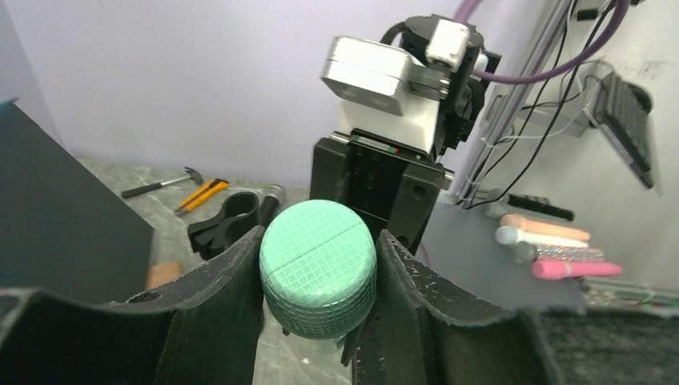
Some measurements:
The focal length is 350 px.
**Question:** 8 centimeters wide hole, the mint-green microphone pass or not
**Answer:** yes

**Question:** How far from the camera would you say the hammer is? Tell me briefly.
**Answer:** I'd estimate 81.3 centimeters.

